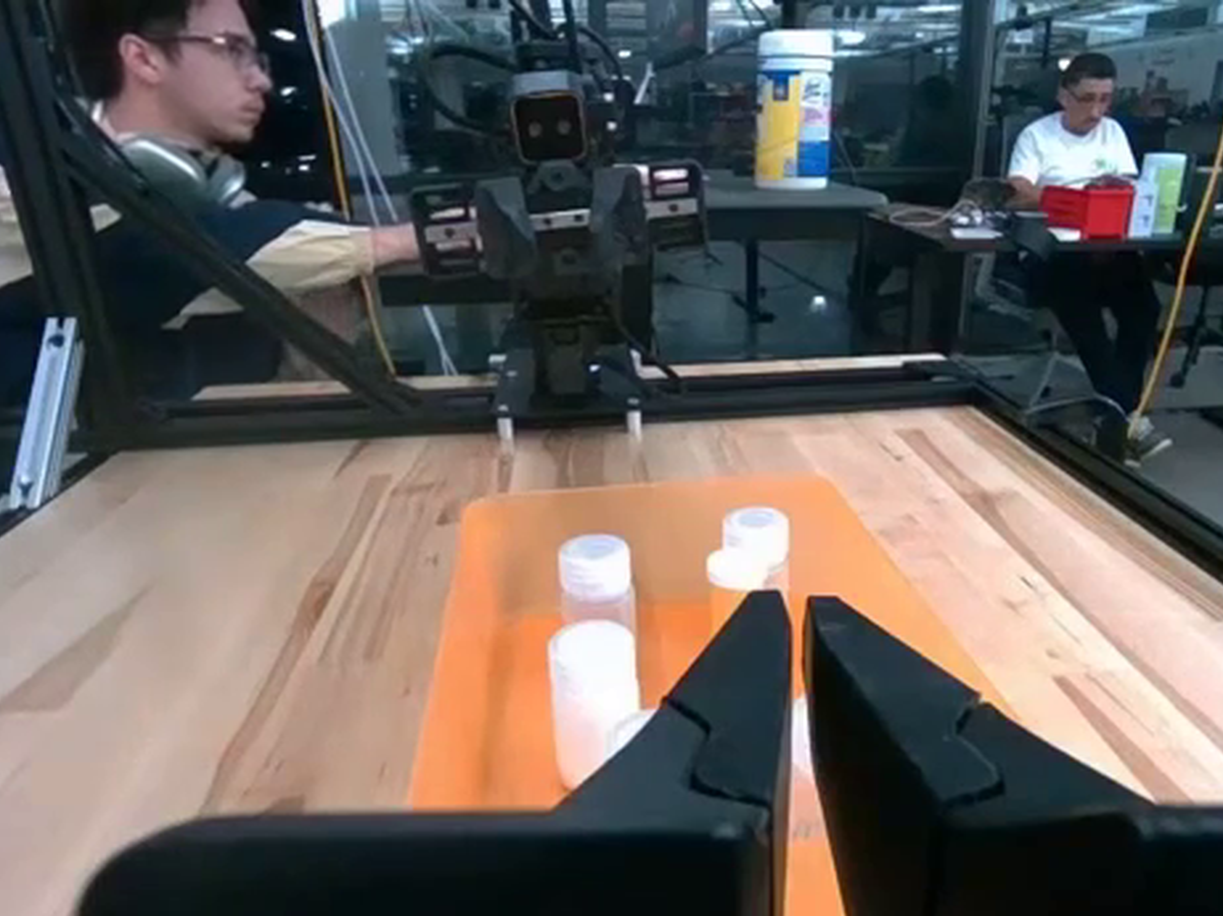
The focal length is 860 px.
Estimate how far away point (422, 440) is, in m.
0.702
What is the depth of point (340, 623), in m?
0.446
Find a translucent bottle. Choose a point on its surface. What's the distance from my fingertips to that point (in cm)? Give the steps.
Where the fingertips would meet: pixel (807, 625), depth ≈ 10.9 cm
Translucent bottle: pixel (594, 559), depth ≈ 38.5 cm
Forward = object depth - fingertip depth = 38.5 - 10.9 = 27.6 cm
Right of the fingertips ≈ -6.9 cm
Down from the fingertips ≈ 1.8 cm
Straight-line distance = √(forward² + right² + down²) = √(27.6² + (-6.9)² + 1.8²) = 28.5 cm
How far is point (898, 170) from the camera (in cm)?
332.7
